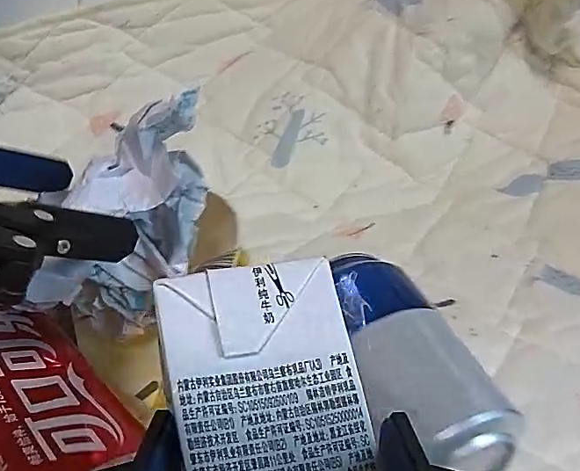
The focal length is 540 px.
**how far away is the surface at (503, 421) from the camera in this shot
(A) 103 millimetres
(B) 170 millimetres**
(B)

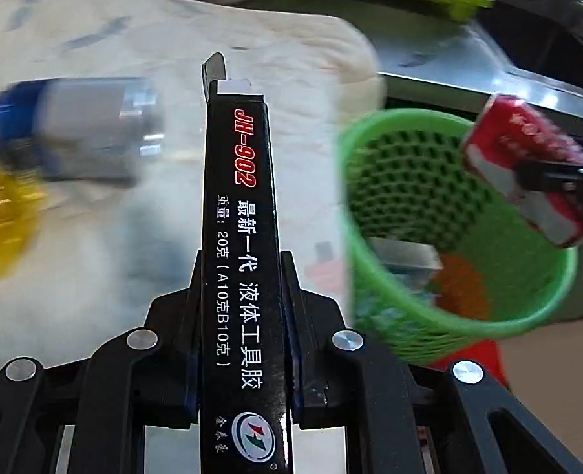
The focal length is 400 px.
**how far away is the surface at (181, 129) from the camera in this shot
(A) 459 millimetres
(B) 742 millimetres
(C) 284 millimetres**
(C)

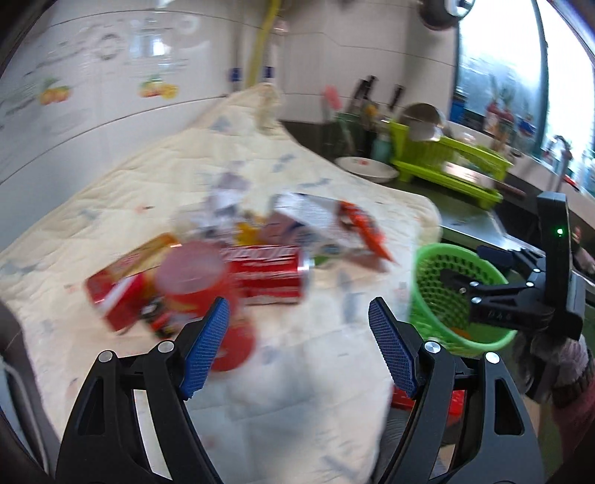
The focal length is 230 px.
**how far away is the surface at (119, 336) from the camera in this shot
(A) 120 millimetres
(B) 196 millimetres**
(B)

